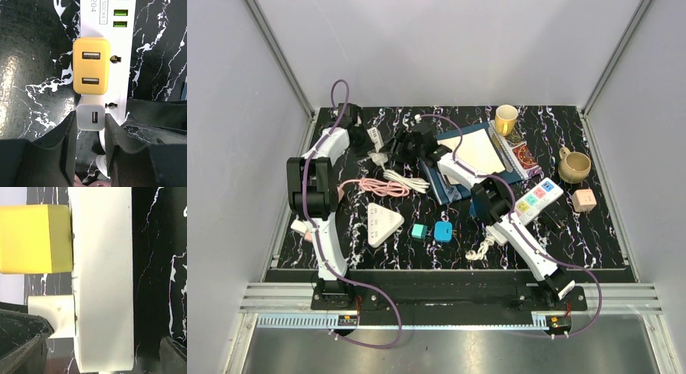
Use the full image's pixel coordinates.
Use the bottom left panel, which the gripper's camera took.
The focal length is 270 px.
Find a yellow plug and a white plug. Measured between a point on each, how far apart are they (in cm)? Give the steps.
Yellow plug: at (32, 239), depth: about 15.8 cm
White plug: at (52, 315), depth: about 16.5 cm
Offset in the image plane: about 4.6 cm
Depth offset = 16.5 - 15.8 = 0.7 cm
Total distance = sqrt(offset in the image plane^2 + depth offset^2) = sqrt(4.6^2 + 0.7^2) = 4.7 cm
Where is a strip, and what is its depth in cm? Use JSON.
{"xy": [101, 242], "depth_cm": 14.0}
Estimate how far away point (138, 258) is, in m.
0.170
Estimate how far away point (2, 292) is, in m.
0.486
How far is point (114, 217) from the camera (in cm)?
13.9
